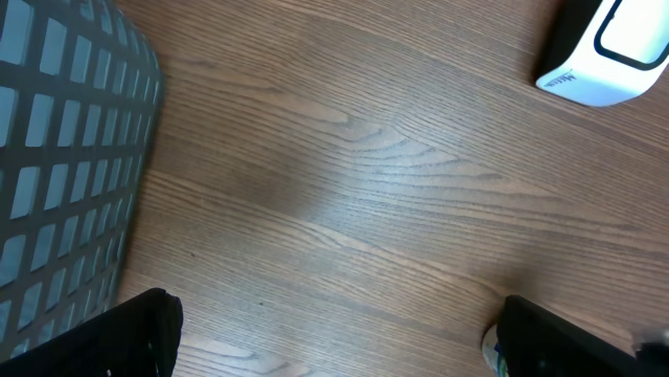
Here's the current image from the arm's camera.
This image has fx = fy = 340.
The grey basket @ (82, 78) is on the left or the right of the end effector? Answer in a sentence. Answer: For alignment with the grey basket, the direction of travel is left.
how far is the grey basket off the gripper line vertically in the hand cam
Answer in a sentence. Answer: Measured in the wrist cam image, the grey basket's vertical distance from the end effector's aim line is 1.8 inches up.
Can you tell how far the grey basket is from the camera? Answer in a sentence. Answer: The z-distance from the camera to the grey basket is 7.4 inches.
